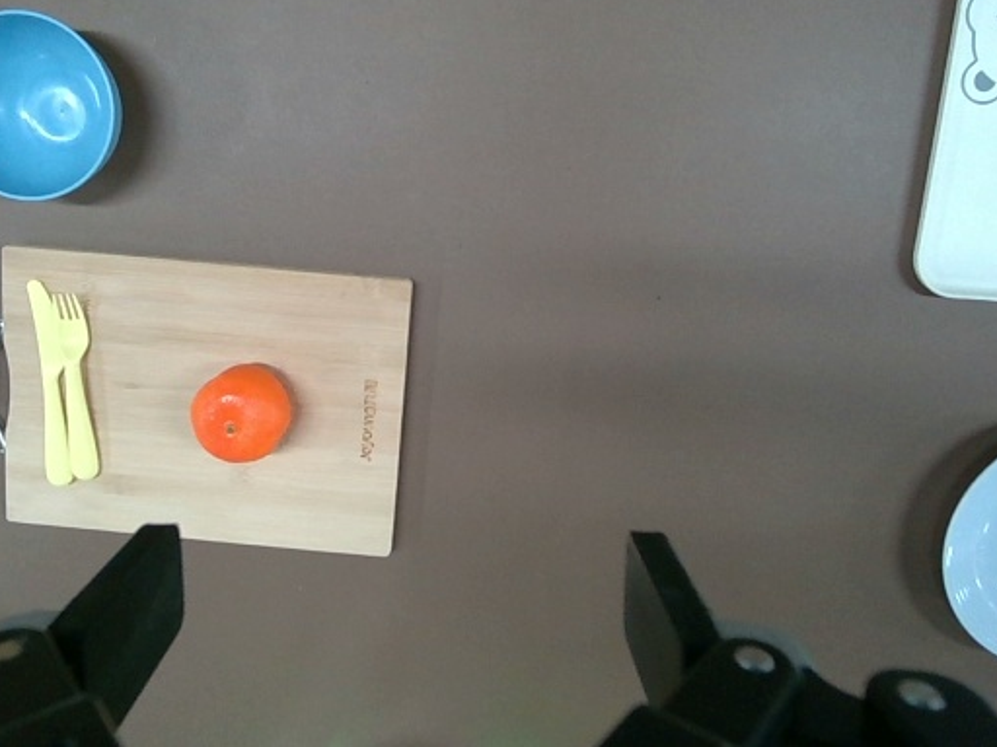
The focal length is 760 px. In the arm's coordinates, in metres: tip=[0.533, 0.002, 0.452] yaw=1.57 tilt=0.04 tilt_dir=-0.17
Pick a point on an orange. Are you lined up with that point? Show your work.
Orange: pixel (242, 415)
Going straight down, the gripper lands at: (443, 293)
Error right in the image: about -0.150 m
Error up in the image: about -0.080 m
Image right, in the arm's axes = (cos(yaw), sin(yaw)) = (cos(1.57), sin(1.57)) = (0.001, 1.000)
Image up, in the arm's axes = (-sin(yaw), cos(yaw)) = (-1.000, 0.001)
Move = error right * image right + error up * image up = -0.150 * (0.001, 1.000) + (-0.080) * (-1.000, 0.001) = (0.080, -0.150) m
Goal = tip + move = (0.533, 0.002) + (0.080, -0.150) = (0.613, -0.148) m
Length of the move = sqrt(0.080^2 + (-0.150)^2) = 0.170 m
Lined up (within 0.02 m)? 0.170 >= 0.02, so no
